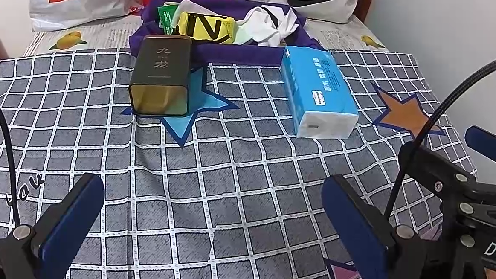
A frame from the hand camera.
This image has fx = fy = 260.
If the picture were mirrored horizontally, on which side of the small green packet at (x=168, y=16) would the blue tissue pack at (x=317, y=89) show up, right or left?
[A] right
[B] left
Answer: B
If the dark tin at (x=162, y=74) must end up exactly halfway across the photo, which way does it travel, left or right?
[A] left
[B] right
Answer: B
